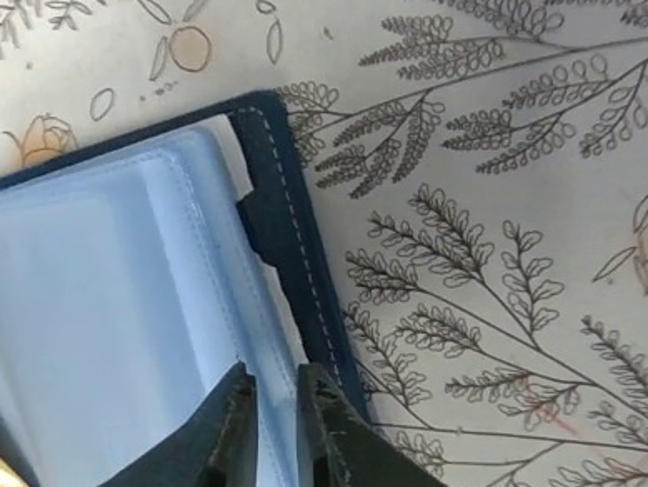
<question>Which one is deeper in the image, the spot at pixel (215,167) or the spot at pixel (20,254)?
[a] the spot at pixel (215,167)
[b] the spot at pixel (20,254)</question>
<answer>b</answer>
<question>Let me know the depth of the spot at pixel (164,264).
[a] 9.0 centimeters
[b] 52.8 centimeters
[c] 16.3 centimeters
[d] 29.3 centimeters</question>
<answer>c</answer>
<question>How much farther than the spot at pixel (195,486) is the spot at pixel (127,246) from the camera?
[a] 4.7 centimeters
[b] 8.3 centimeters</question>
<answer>b</answer>
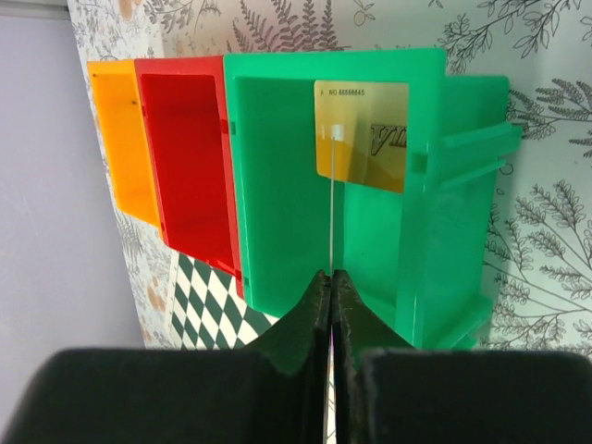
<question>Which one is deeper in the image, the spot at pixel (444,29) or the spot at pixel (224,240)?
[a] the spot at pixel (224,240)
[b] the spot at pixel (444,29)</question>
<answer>a</answer>
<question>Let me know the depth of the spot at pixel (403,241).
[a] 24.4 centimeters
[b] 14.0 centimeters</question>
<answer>b</answer>
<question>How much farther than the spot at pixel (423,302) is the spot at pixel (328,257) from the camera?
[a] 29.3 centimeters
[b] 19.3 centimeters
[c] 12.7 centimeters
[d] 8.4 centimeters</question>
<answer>c</answer>
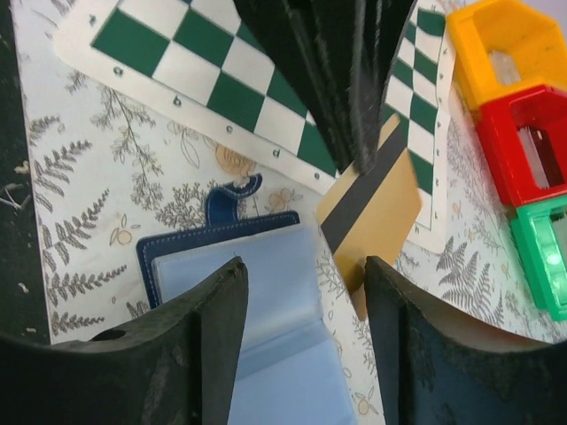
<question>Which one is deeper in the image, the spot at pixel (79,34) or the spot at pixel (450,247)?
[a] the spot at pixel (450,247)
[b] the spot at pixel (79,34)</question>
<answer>a</answer>
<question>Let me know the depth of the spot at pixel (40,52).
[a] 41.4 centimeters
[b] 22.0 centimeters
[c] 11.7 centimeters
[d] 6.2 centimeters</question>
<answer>b</answer>
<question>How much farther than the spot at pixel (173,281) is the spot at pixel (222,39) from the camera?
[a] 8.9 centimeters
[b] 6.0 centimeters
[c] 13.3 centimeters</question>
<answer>a</answer>
